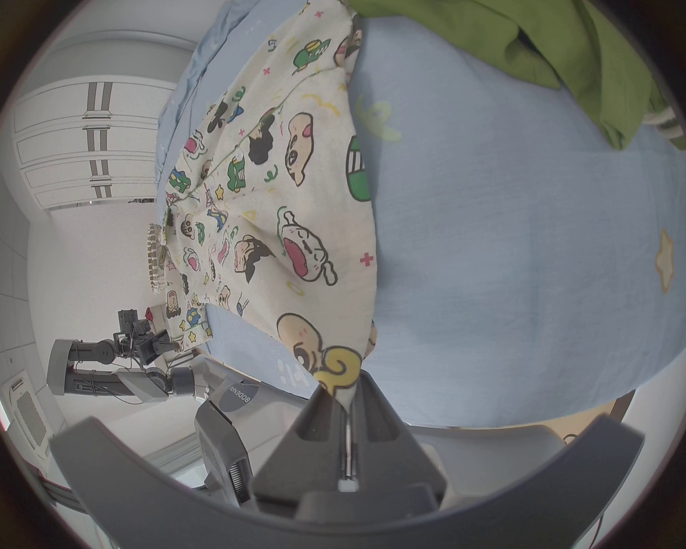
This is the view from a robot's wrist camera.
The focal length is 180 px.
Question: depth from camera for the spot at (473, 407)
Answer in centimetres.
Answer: 9.0 centimeters.

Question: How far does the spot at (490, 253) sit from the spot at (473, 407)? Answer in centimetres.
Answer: 10.0 centimeters.

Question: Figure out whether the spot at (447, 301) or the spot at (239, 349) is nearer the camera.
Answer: The spot at (447, 301).

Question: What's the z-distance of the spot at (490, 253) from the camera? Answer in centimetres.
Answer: 7.9 centimeters.

